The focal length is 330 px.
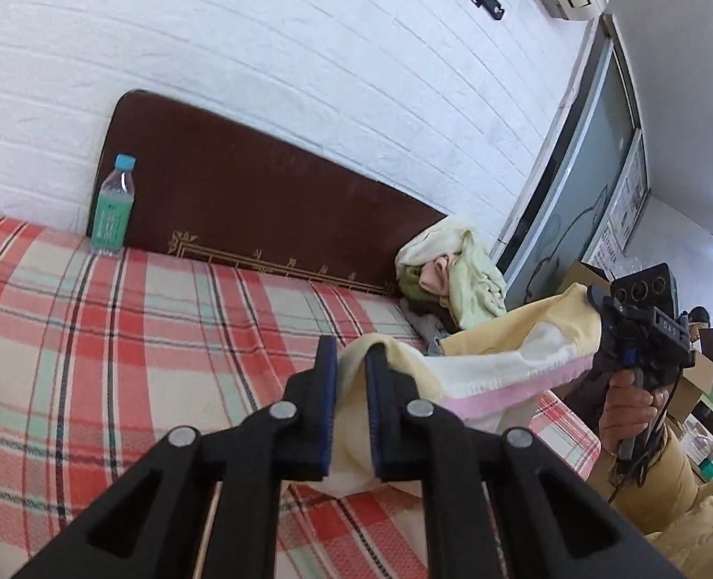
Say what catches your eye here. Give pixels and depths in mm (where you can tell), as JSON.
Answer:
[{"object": "plaid bed", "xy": [97, 335], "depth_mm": 267}, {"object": "green-labelled water bottle", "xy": [111, 213]}, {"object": "brown headboard", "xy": [256, 213], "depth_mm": 532}, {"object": "pink hem", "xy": [508, 396]}]

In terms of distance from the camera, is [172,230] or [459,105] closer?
[172,230]

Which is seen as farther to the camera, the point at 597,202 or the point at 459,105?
the point at 597,202

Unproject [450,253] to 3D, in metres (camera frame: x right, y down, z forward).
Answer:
(0.208, -0.078, 0.696)

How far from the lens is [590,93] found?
0.821 meters

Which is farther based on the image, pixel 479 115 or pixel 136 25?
pixel 479 115

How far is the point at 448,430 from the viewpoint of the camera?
69 mm

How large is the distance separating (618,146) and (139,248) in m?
1.943

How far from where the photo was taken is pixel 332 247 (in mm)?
646

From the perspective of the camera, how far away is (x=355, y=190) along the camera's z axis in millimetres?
602

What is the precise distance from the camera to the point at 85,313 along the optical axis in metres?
0.277

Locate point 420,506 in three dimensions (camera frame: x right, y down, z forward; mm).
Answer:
(68, 230, 286)

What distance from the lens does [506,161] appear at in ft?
2.662

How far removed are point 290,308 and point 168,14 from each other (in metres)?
0.505

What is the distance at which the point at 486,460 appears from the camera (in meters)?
0.066

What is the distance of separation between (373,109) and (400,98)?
6.7 cm

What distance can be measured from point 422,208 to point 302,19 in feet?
1.537

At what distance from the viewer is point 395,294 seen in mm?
801
